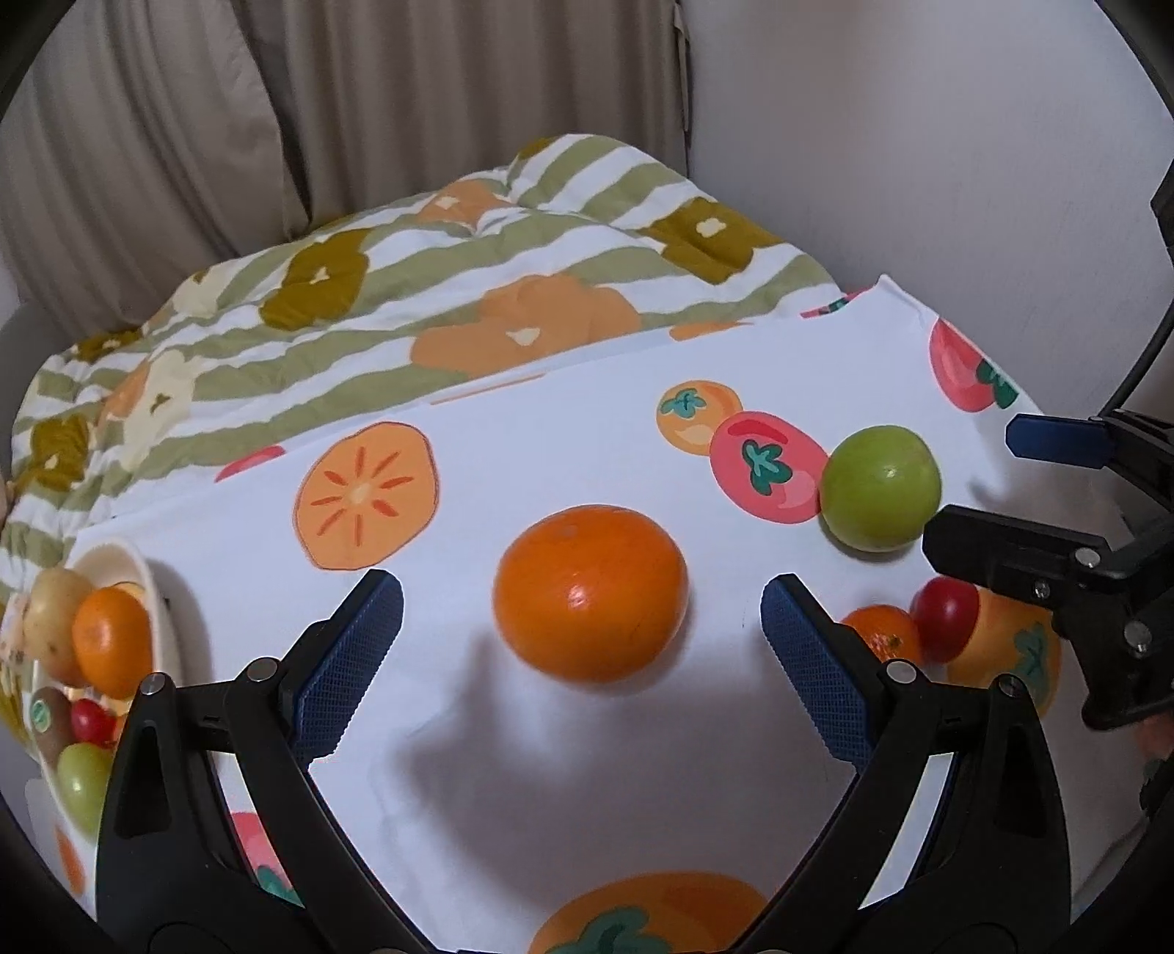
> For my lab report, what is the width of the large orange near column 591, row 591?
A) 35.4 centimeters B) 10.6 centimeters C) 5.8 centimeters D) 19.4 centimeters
C
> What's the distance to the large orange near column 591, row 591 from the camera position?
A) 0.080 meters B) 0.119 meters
B
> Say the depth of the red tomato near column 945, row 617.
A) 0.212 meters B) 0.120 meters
B
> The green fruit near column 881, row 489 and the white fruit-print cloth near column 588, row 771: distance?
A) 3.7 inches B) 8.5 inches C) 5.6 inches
C
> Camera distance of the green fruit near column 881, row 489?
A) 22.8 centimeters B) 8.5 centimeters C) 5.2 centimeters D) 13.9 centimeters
D
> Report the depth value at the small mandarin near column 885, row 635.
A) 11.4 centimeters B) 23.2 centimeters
A
